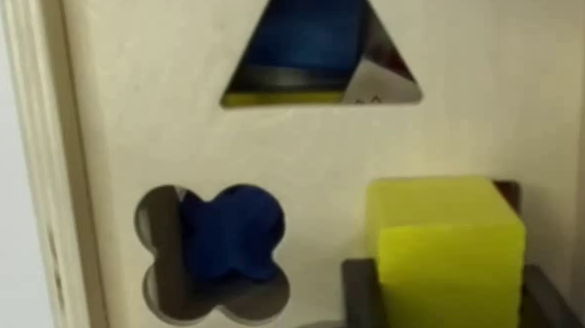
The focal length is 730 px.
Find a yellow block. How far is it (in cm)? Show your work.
Location: (444, 224)
Edge pixels: (376, 265), (522, 265)
Span in the image = 522 - 376 = 146 px
Real span ≈ 3.1 cm
Distance = focal length × real span / span in the image = 730 × 3.1 / 146 = 15.5 cm
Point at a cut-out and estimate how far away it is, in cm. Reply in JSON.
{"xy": [320, 55], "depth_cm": 25.4}
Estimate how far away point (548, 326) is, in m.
0.138
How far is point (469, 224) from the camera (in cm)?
15.4
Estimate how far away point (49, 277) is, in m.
0.181
